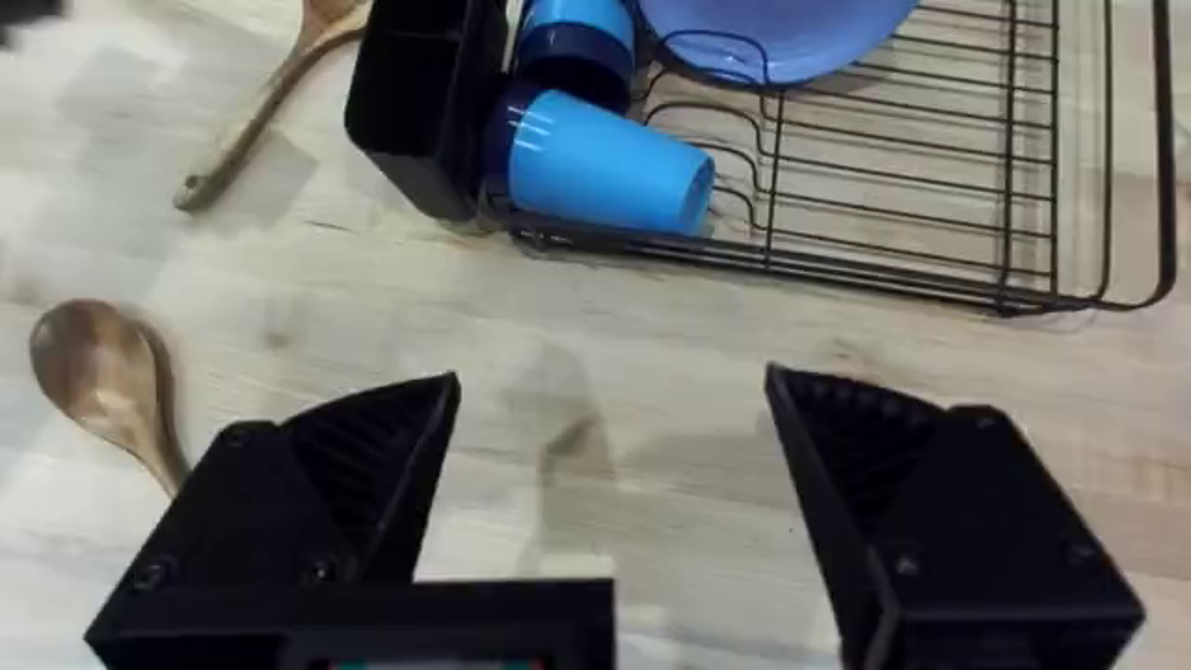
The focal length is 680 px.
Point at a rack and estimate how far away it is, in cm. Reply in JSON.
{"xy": [923, 174], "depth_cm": 48.4}
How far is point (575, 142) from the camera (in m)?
0.378
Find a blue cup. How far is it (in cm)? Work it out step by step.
Position in the image: (588, 168)
Edge pixels: (487, 136), (709, 192)
Apparent span = sqrt((709 - 487)**2 + (192 - 136)**2) = 229 px
True span ~ 13.0 cm
Distance from the camera = focal length * true span / apparent span = 680 * 13.0 / 229 = 38.6 cm
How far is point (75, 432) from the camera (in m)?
0.443
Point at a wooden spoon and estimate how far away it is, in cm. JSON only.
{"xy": [337, 28], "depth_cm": 49.6}
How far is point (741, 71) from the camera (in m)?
0.470
